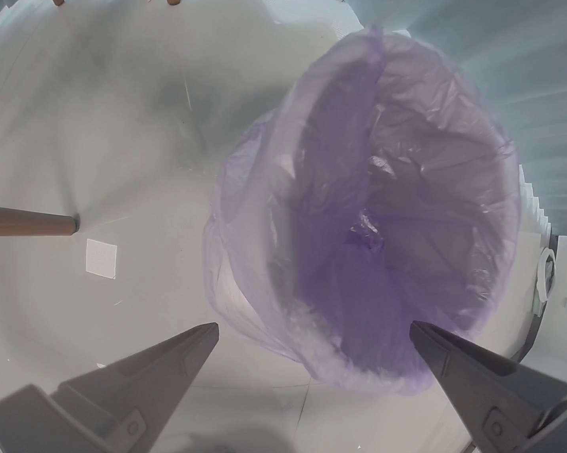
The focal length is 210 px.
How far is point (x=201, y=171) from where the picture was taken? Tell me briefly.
Approximately 28.0cm.
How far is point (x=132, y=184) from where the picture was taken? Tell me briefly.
Approximately 25.6cm.
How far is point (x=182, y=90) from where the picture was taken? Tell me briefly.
Approximately 26.1cm.
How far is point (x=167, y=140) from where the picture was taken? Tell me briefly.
Approximately 26.4cm.
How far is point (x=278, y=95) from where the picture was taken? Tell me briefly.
Approximately 29.7cm.
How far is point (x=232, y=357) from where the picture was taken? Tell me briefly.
Approximately 30.2cm.
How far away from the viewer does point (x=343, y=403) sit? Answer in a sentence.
It's about 36.4cm away.
